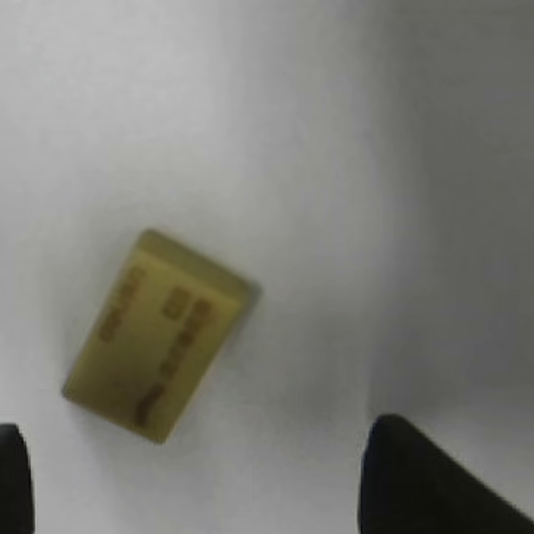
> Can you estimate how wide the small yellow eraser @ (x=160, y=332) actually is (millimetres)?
20 millimeters
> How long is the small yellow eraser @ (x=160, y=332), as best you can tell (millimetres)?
33 millimeters
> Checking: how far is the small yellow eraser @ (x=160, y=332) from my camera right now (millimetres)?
118 millimeters
